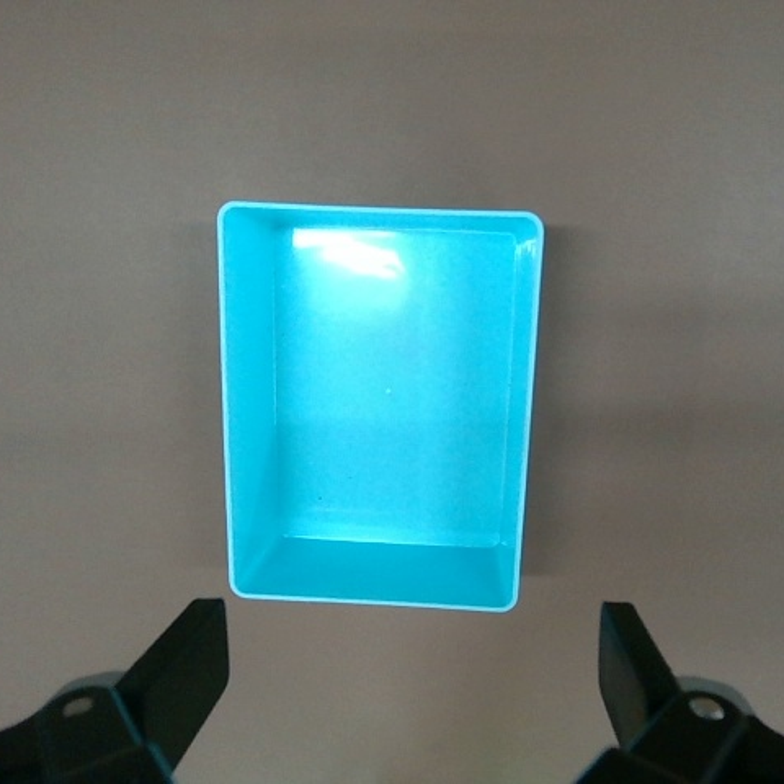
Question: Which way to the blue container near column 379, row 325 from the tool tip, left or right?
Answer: Left, judging by the image.

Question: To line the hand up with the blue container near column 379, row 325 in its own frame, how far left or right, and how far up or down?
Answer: Shift 57 mm to the left and 92 mm up.

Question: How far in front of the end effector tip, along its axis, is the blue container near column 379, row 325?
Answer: Close to 429 mm.

